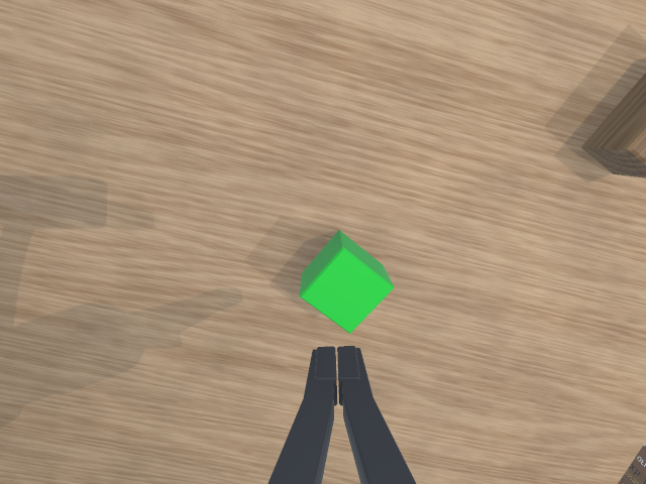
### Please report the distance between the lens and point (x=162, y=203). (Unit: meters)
~0.264 m

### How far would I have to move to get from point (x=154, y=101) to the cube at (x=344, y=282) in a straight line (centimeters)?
~18.7 cm

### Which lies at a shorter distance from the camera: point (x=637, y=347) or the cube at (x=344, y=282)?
the cube at (x=344, y=282)

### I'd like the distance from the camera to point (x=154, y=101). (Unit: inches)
~9.6 in

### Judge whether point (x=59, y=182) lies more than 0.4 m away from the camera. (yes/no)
no

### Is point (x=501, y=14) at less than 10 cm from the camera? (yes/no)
no

